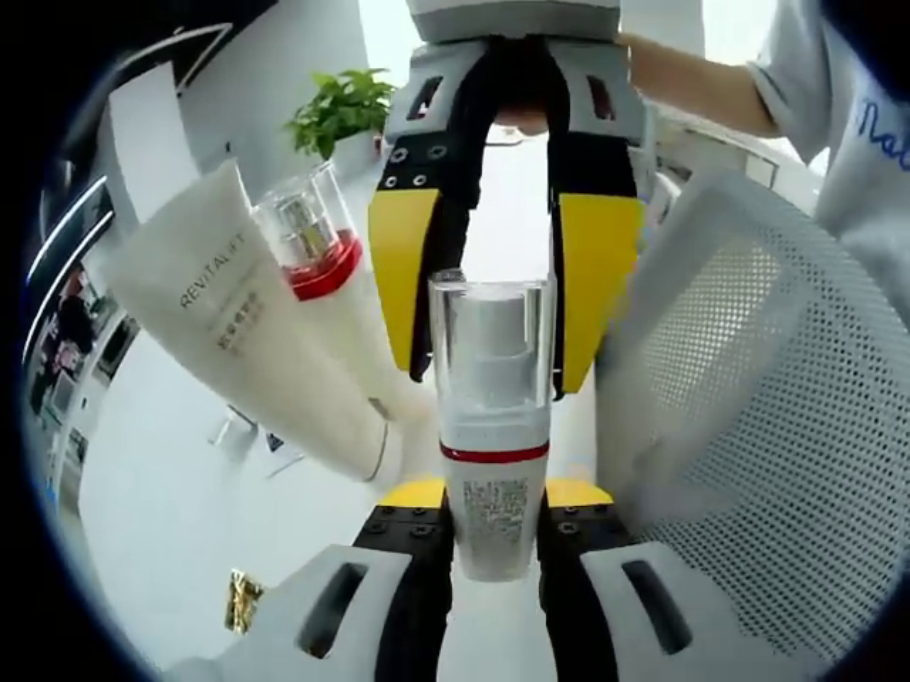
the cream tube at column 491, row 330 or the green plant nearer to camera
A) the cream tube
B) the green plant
A)
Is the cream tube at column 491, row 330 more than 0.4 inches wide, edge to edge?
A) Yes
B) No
A)
